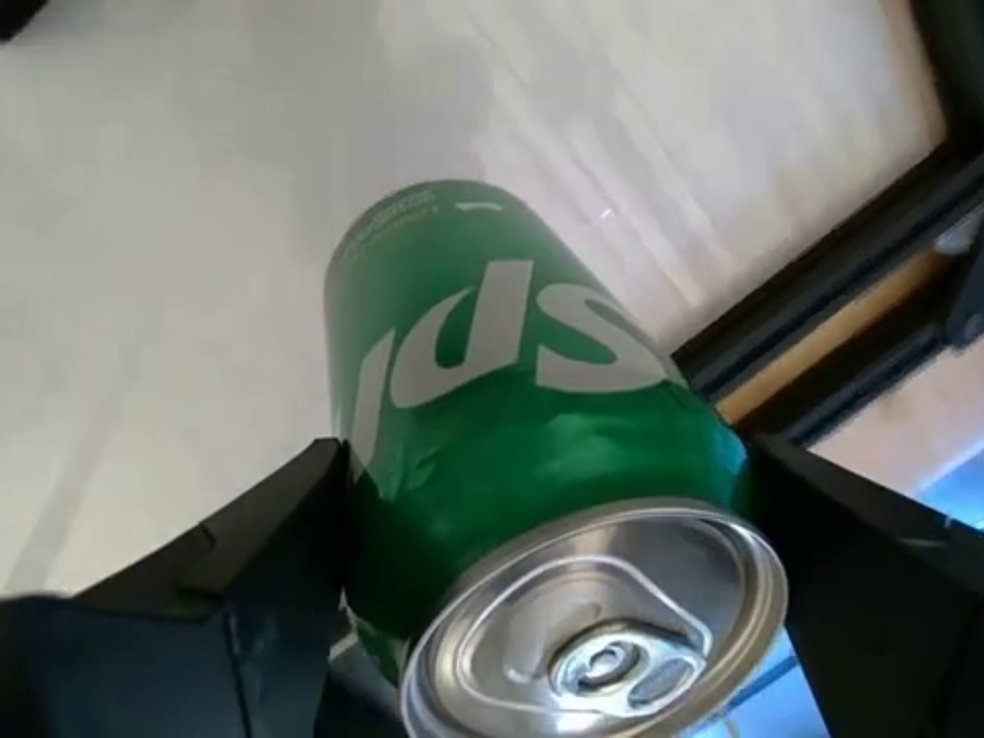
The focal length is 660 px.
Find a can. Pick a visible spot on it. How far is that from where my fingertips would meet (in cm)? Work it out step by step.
Where the fingertips would meet: at (554, 477), depth ≈ 10.9 cm
Can: at (568, 583), depth ≈ 7.8 cm
Ahead = object depth - fingertip depth = 7.8 - 10.9 = -3.1 cm
Right of the fingertips ≈ -0.1 cm
Down from the fingertips ≈ 0.7 cm
Total distance = √(ahead² + right² + down²) = √((-3.1)² + (-0.1)² + 0.7²) = 3.2 cm
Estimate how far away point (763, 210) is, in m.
0.242
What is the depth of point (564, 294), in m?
0.103
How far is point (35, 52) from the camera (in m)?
0.173
